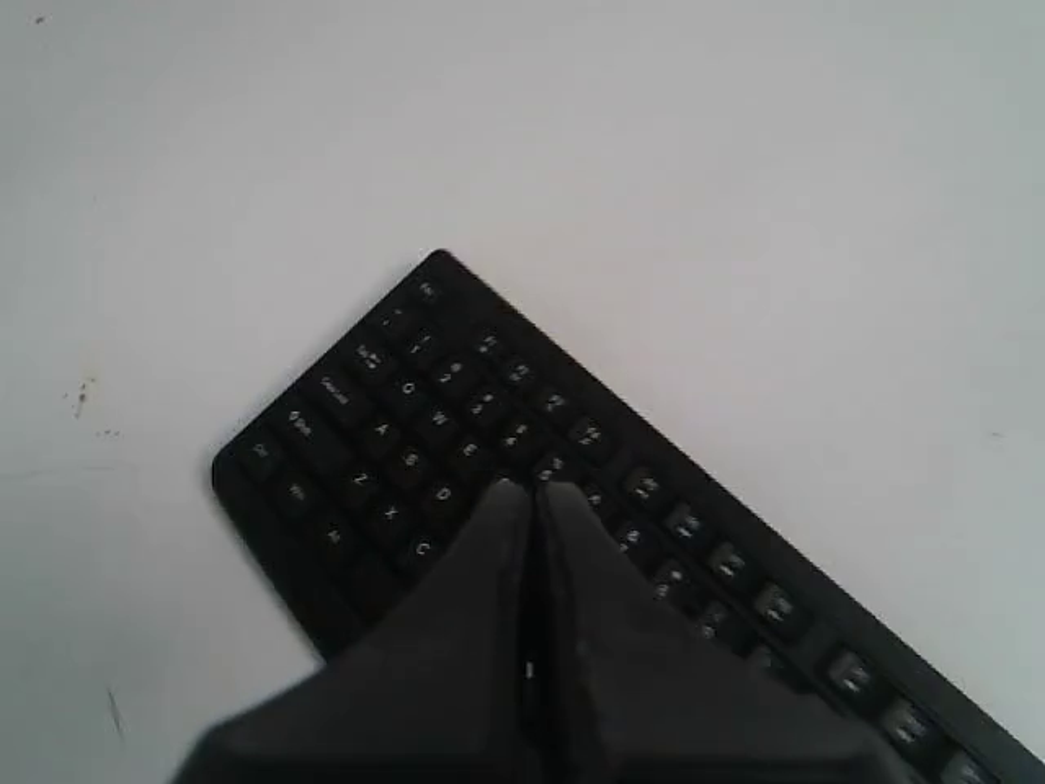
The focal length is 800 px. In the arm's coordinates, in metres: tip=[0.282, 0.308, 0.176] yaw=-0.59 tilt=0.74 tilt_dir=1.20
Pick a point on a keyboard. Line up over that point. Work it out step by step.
Keyboard: pixel (410, 394)
Going straight down, the gripper lands at: (612, 633)
Error right in the image ~ -0.078 m
Error up in the image ~ 0.089 m
Image right, in the arm's axes = (cos(yaw), sin(yaw)) = (cos(-0.59), sin(-0.59)) = (0.831, -0.556)
Image up, in the arm's axes = (-sin(yaw), cos(yaw)) = (0.556, 0.831)
Move = error right * image right + error up * image up = -0.078 * (0.831, -0.556) + 0.089 * (0.556, 0.831) = (-0.015, 0.117) m
Goal = tip + move = (0.282, 0.308) + (-0.015, 0.117) = (0.267, 0.425) m
Distance to move = sqrt((-0.015)**2 + 0.117**2) = 0.118 m
Lined up before moving (within 0.02 m)? 0.118 >= 0.02, so no
